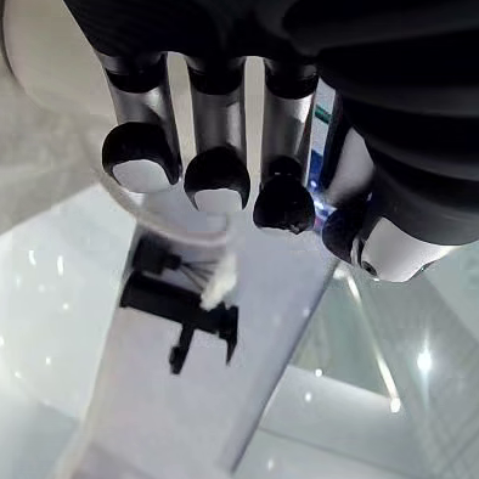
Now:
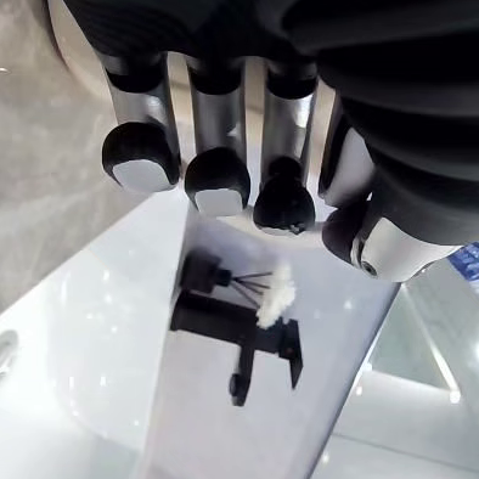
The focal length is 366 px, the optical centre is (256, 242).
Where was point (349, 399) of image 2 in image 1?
[284, 386]
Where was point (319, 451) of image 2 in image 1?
[250, 432]
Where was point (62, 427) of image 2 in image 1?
[7, 389]
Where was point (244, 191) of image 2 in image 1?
on the gripper
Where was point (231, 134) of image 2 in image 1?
on the gripper
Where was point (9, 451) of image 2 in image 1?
out of view
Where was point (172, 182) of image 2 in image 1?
on the gripper
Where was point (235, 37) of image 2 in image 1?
on the gripper
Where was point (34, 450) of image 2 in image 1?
out of view
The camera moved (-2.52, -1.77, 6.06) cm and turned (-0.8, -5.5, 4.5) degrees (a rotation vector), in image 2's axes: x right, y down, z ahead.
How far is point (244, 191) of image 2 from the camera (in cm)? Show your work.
In image 1: it moves with the camera, so can't triangulate
Depth ≈ 10.9 cm
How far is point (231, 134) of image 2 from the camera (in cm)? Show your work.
In image 1: it moves with the camera, so can't triangulate
Depth ≈ 10.7 cm
